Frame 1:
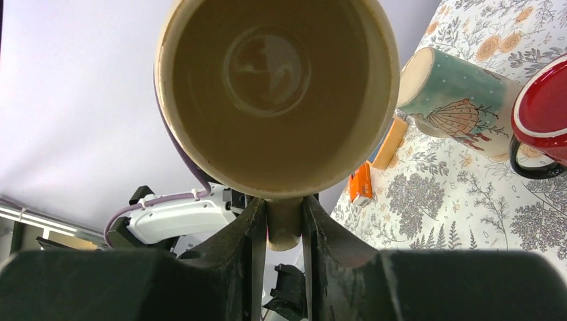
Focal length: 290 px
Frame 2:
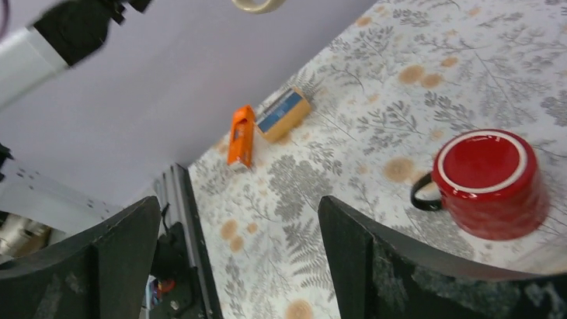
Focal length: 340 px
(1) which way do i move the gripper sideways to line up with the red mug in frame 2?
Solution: right
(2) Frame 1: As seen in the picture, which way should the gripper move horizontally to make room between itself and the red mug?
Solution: left
